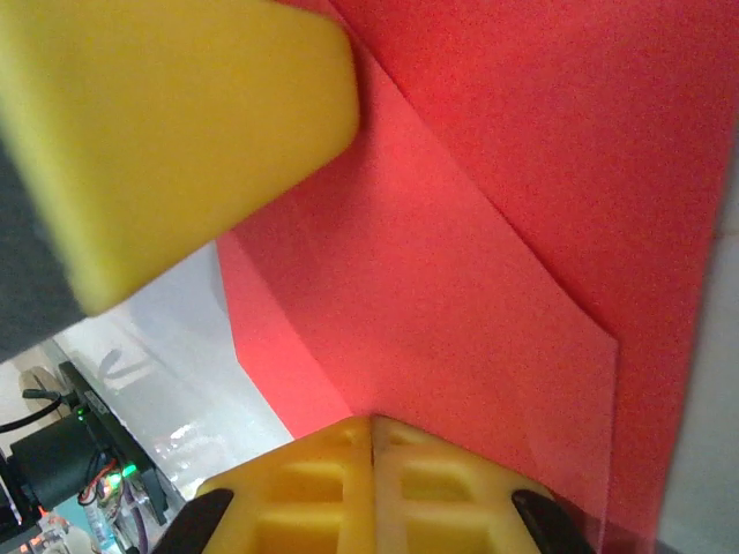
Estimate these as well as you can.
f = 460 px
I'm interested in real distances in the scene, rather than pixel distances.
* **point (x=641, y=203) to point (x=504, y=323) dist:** 2.4 centimetres
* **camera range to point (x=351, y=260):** 7.9 centimetres
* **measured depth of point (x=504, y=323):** 6.2 centimetres
